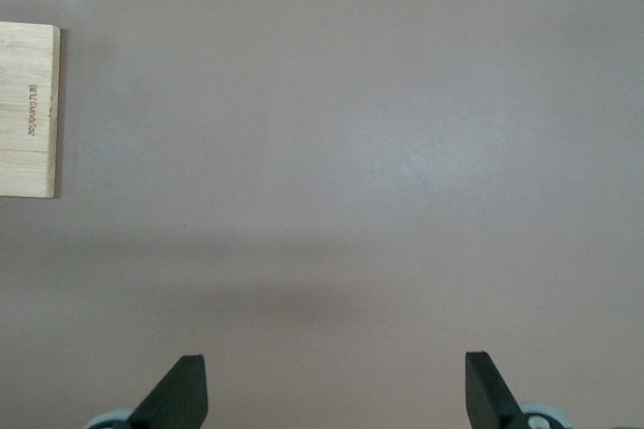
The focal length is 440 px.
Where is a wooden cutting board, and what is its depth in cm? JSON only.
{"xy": [29, 47], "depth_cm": 59.9}
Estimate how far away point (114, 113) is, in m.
0.621
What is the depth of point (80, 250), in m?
0.626
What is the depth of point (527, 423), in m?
0.105
